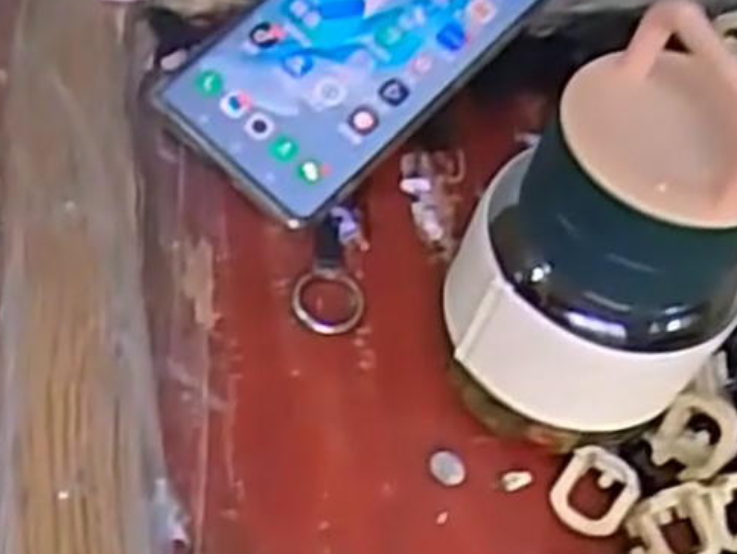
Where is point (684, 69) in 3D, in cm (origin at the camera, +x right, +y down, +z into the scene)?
(8.1, -5.3, 30.9)

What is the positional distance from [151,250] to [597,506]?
163mm

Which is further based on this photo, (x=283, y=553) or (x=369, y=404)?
(x=369, y=404)

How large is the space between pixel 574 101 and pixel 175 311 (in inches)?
5.69

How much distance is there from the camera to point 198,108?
39.5 centimetres

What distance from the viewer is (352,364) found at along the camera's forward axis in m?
0.365

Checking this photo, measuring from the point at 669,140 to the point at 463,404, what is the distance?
0.103 metres

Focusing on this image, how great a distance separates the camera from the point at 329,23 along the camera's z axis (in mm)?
413

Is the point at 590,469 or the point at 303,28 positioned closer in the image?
the point at 590,469

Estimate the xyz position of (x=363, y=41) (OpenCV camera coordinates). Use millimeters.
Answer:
(-3, -84, 413)

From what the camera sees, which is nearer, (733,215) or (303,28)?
(733,215)

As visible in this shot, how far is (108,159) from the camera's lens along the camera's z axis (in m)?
0.375

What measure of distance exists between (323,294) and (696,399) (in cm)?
12.0

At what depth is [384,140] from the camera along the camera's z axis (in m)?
0.404

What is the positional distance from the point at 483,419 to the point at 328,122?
11.9 centimetres

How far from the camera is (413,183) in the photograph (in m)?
0.412

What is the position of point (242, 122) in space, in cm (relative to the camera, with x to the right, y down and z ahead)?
(-4.4, -5.4, 39.6)

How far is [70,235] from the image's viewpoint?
35.4cm

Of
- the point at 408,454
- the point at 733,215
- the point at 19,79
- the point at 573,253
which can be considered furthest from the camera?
the point at 19,79

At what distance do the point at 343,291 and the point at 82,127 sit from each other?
104 millimetres

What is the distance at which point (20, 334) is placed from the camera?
337mm

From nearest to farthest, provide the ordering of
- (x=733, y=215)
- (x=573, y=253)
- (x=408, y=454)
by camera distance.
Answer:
(x=733, y=215) → (x=573, y=253) → (x=408, y=454)

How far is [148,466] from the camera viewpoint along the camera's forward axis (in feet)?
1.032
